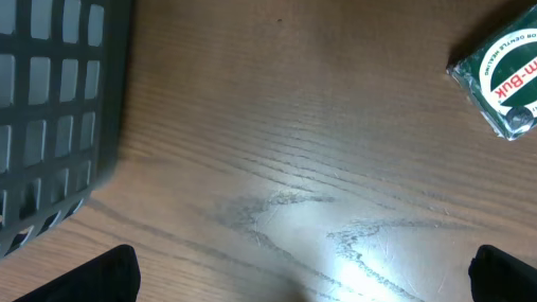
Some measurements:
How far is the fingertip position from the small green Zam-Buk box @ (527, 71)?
~8.0 in
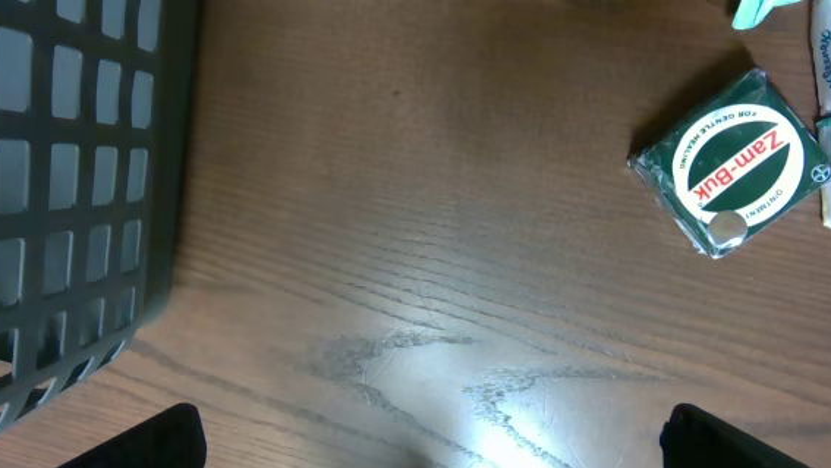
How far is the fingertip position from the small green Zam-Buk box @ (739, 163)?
~8.0 in
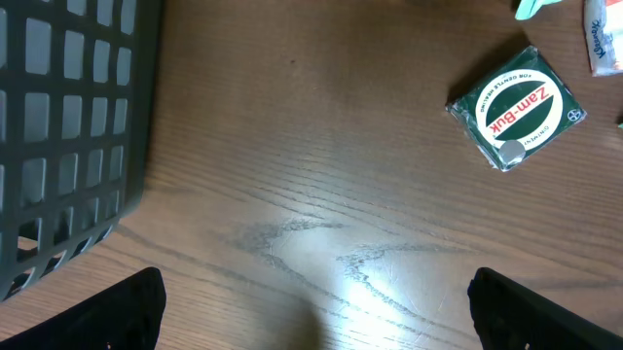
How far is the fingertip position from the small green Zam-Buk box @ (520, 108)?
~8.0 in
